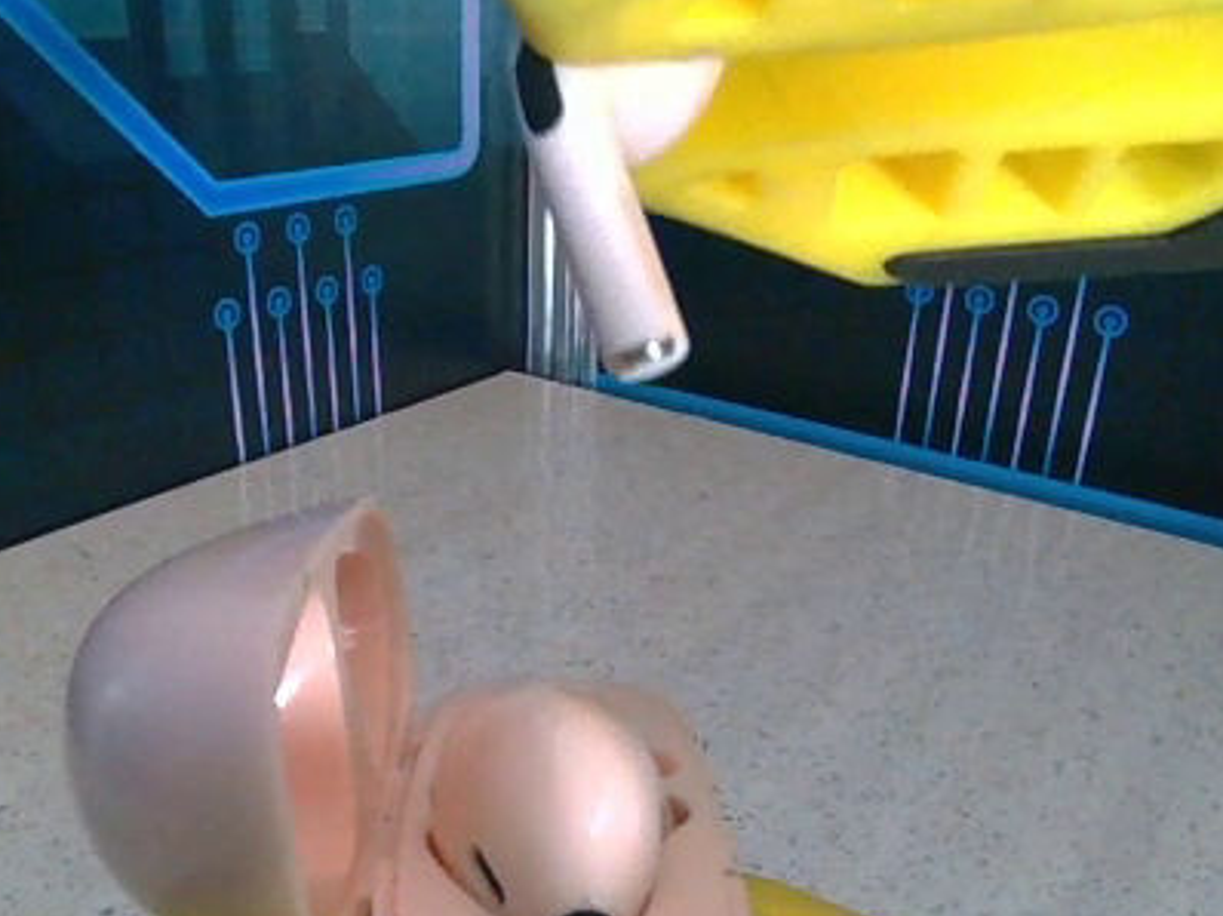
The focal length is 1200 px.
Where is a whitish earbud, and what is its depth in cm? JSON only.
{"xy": [545, 785], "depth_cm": 6.2}
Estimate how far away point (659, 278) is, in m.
0.080
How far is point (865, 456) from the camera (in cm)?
74.5
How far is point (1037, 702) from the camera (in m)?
0.464
